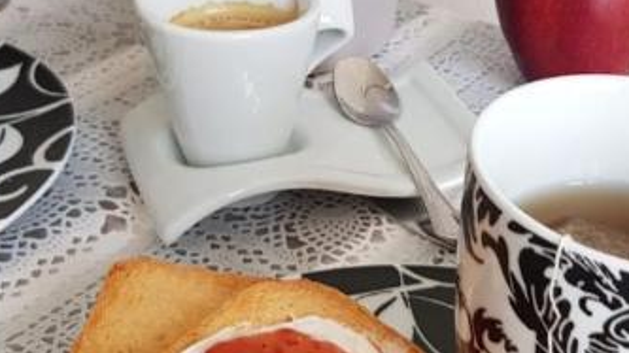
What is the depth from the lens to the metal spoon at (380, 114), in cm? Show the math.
Edge pixels: (350, 56), (446, 245)
Physical size across the line of sight: about 11.7 cm
Apparent size = sqrt((446 - 350)^2 + (245 - 56)^2) = 212 px
Focal length: about 1180 px
Depth = focal length * physical size / apparent size = 1180 * 11.7 / 212 = 65.1 cm
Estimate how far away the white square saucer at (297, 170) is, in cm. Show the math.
Edge pixels: (129, 174), (473, 121)
Physical size across the line of sight: about 18.0 cm
Apparent size = sqrt((473 - 129)^2 + (174 - 121)^2) = 348 px
Depth = focal length * physical size / apparent size = 1180 * 18.0 / 348 = 61.0 cm
